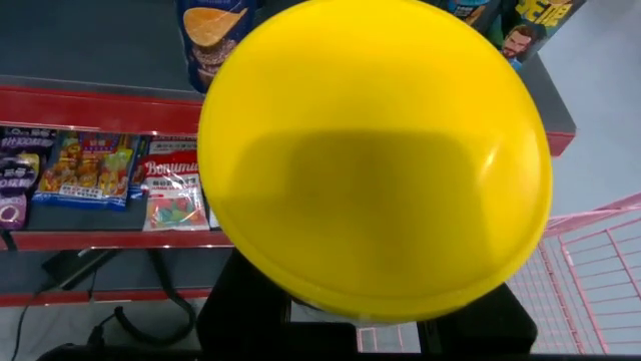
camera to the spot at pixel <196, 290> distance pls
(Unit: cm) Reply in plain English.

The depth of the spot at pixel <196, 290> is 103.0 centimeters.

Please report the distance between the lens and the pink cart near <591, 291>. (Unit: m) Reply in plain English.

The range from the camera to the pink cart near <591, 291> is 0.766 meters.

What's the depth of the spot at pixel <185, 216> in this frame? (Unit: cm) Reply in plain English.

The distance between the lens and the spot at pixel <185, 216> is 70.1 centimeters.

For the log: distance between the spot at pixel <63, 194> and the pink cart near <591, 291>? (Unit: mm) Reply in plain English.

The real-world distance between the spot at pixel <63, 194> and the pink cart near <591, 291> is approximately 1155 millimeters.

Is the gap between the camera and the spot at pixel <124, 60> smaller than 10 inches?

no

